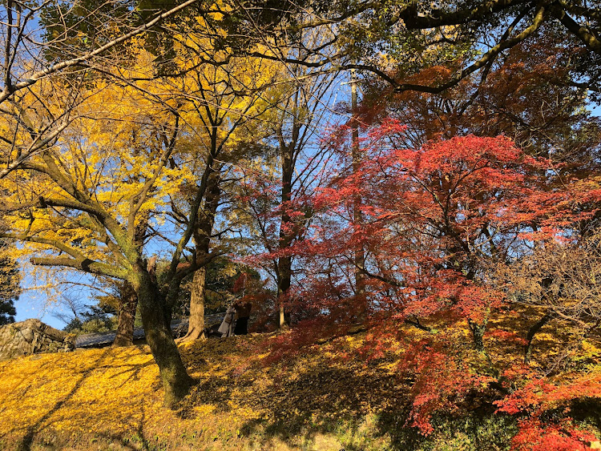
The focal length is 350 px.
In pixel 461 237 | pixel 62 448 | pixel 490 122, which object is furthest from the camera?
pixel 490 122

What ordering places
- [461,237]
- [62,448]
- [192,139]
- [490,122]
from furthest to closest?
[192,139] > [490,122] > [62,448] > [461,237]

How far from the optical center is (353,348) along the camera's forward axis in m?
8.14

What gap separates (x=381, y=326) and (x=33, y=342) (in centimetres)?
1262

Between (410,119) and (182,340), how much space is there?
371 inches

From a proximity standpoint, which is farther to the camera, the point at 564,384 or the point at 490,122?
the point at 490,122

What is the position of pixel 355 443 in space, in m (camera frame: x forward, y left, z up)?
(5.41, -0.84, -3.35)

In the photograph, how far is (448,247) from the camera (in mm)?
5406

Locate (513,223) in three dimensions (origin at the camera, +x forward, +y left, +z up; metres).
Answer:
(4.82, -2.91, 0.03)

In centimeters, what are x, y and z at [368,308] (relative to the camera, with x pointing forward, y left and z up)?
(643, -123, -151)

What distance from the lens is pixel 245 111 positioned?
702cm

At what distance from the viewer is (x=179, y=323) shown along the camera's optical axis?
18.3 meters

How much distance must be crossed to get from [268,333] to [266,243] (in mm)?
2770

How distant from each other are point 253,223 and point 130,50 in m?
5.90

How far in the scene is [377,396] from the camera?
6.37m

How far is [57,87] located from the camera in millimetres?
3094

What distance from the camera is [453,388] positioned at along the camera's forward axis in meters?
4.63

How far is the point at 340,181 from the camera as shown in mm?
7012

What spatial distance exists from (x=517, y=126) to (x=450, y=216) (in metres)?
3.63

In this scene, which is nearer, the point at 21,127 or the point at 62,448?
the point at 21,127

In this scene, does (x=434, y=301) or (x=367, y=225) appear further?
(x=367, y=225)

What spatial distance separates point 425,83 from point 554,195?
3.41m

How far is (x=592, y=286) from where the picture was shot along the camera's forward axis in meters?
3.75
